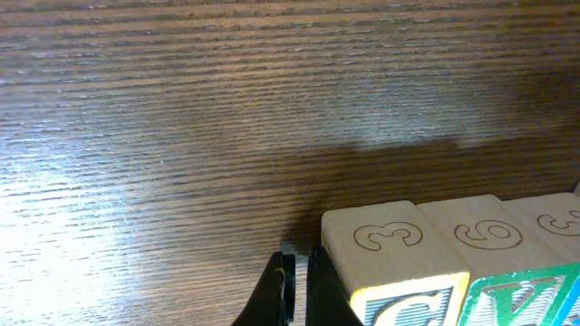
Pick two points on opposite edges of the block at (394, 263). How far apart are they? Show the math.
Physical span ≈ 3.2 cm
Endpoints: (333, 263), (464, 263)
Span in the image = 464 - 333 = 131 px
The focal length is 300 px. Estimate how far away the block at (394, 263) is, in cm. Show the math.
Depth = focal length * physical span / span in the image = 300 * 3.2 / 131 = 7.3 cm
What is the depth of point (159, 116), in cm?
7.3
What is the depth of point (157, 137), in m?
0.075
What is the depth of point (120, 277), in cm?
9.4
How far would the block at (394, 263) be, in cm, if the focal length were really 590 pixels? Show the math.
Depth = focal length * physical span / span in the image = 590 * 3.2 / 131 = 14.4 cm
